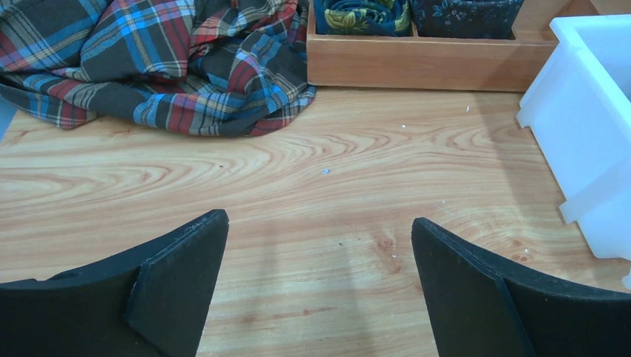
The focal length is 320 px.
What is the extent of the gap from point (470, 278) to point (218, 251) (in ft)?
0.33

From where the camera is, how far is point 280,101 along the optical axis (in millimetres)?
280

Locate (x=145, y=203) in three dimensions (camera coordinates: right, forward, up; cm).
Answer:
(-13.7, 24.9, -1.7)

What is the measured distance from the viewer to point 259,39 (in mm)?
303

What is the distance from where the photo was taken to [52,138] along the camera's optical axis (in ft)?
0.94

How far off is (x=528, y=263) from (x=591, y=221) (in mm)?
51

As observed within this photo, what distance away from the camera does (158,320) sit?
0.09 metres

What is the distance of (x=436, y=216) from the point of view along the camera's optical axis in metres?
0.24

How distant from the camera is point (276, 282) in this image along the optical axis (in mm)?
215

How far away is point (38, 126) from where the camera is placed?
29.4 cm

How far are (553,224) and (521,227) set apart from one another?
0.03 m

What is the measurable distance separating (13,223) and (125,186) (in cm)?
8.3

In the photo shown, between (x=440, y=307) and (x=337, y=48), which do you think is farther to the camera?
(x=337, y=48)

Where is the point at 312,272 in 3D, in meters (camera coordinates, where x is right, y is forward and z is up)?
(-0.006, 0.218, -0.061)

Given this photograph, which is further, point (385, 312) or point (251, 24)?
point (251, 24)

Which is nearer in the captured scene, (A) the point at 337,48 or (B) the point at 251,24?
(A) the point at 337,48

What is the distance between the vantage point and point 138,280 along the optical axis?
0.08m

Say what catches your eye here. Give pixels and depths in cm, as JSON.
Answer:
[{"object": "plaid cloth", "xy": [148, 59], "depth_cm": 27.2}]
